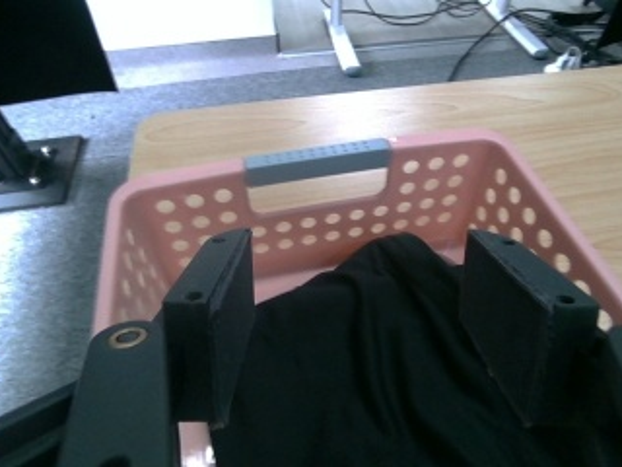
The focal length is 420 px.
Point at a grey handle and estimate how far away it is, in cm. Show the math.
Position in the image: (346, 158)
Edges: (245, 173), (389, 152)
Apparent size = √((389 - 245)² + (173 - 152)²) = 146 px
Physical size ≈ 7.9 cm
Distance from the camera = focal length × physical size / apparent size = 420 × 7.9 / 146 = 22.7 cm
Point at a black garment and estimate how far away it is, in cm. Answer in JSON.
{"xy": [366, 390], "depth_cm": 20.5}
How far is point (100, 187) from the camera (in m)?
1.245
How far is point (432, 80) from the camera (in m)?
1.588
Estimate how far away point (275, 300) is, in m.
0.230
